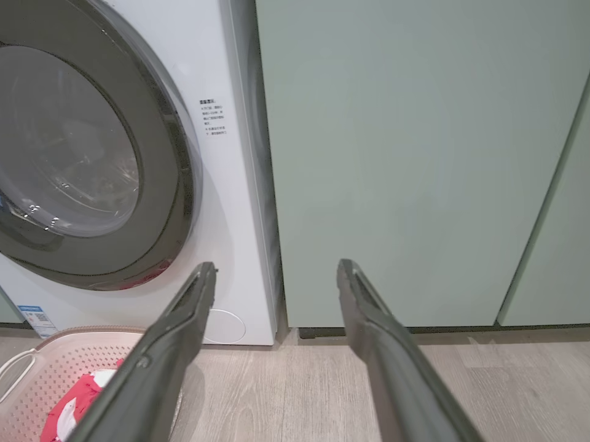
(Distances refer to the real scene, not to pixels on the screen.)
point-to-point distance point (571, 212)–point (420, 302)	28.4 cm
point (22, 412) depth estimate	48.7 cm
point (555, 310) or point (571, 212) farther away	point (555, 310)
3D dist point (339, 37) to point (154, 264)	44.2 cm
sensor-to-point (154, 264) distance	50.0 cm
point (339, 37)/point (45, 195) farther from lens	point (45, 195)
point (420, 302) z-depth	59.7 cm
